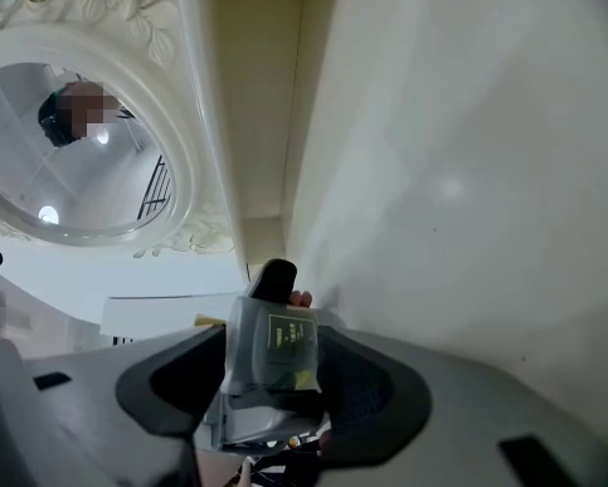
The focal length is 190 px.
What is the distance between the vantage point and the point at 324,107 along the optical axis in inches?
4.96

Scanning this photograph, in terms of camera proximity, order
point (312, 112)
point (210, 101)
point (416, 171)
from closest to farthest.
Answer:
point (416, 171) → point (210, 101) → point (312, 112)

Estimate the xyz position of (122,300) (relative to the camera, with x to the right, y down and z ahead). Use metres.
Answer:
(-1.113, 0.386, 0.851)

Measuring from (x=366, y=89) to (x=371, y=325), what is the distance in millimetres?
127

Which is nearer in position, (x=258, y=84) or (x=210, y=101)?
(x=210, y=101)

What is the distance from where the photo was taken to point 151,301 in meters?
0.910

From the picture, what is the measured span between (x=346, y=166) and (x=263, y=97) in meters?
0.151

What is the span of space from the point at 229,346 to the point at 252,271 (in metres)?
0.276

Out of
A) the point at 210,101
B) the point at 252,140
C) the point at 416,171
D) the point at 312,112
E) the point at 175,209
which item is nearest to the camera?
the point at 416,171

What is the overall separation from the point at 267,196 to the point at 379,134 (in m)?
0.278

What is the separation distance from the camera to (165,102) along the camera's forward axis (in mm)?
146

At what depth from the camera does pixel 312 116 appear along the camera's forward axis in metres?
0.148

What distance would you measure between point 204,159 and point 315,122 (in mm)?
181

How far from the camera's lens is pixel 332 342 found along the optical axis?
0.093 metres

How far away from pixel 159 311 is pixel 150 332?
146 mm

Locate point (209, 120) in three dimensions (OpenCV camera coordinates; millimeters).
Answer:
(-61, -83, 102)

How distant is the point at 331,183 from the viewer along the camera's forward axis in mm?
139

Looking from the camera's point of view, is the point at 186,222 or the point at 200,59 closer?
the point at 200,59

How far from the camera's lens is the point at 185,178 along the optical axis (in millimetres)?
241

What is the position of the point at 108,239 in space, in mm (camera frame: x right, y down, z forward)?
(-509, -1, 345)

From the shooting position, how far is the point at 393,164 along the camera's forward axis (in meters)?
0.076

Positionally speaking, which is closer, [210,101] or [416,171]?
[416,171]

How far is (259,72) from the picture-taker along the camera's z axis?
0.499ft
